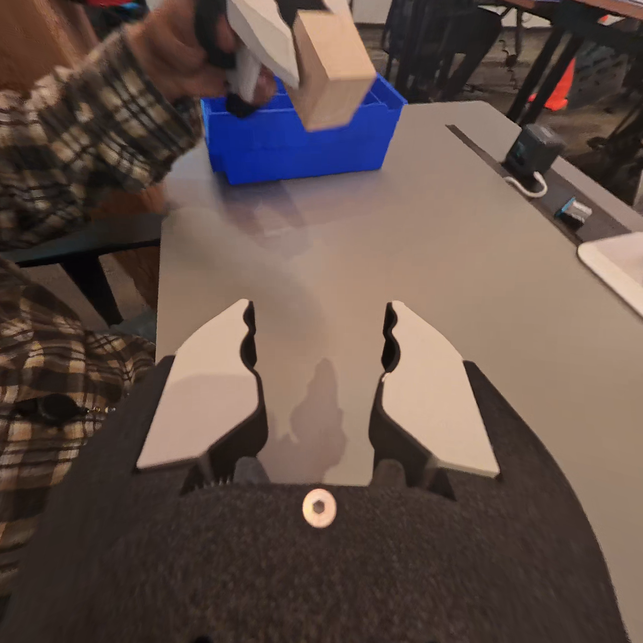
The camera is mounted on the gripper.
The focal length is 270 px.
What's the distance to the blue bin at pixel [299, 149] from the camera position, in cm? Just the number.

40.8

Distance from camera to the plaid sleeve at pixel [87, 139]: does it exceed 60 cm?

No

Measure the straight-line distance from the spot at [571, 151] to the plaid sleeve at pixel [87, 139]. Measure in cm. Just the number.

323.3

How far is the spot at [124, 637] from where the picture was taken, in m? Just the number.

0.036

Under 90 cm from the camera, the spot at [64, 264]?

Yes

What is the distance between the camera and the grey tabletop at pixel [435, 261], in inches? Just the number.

14.5

